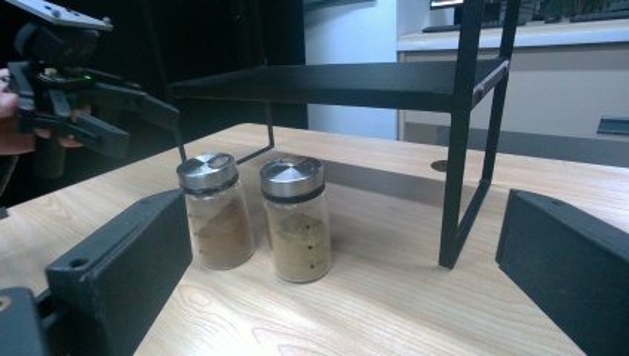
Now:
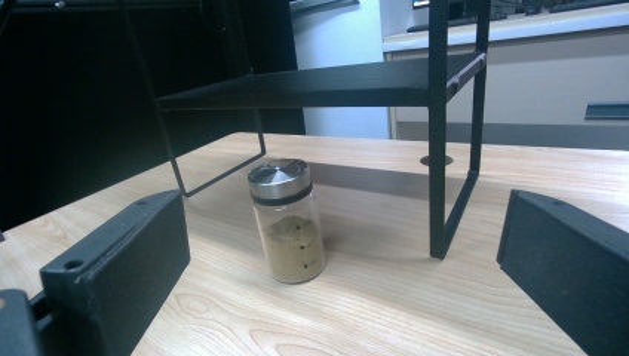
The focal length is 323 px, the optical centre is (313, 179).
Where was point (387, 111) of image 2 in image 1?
[397, 112]
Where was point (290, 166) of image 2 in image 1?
[303, 164]
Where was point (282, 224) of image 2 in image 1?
[291, 222]
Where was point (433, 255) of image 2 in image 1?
[442, 264]
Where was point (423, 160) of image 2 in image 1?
[433, 165]
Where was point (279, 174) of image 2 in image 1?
[292, 171]
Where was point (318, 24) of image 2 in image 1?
[331, 18]
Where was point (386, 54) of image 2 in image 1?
[399, 53]
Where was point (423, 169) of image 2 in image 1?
[434, 174]
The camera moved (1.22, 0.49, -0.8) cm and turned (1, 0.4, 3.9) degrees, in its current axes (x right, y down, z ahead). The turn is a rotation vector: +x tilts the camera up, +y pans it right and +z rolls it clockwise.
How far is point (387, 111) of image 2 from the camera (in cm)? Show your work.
In image 1: (397, 112)
Lens distortion: small
Without the rotation = (397, 112) rotated by (-1, -0.4, -3.9) degrees = (390, 113)
Disparity in x = 390 - 387 = 3 px, too small to triangulate
Estimated depth ~ 178.0 cm
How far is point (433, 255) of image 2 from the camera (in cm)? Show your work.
In image 1: (442, 264)
Lens distortion: small
Without the rotation = (442, 264) rotated by (-1, -0.4, -3.9) degrees = (446, 261)
Disparity in x = 446 - 433 = 13 px
Pixels from centre = 446 - 313 = 133 px
Depth = (focal length * move right - pixels from centre * move ahead) / disparity = (323 * 1.22 - 133 * (-0.8)) / 13 = (394.06 - (-106.4)) / 13 = 500.46 / 13 = 38.5 cm
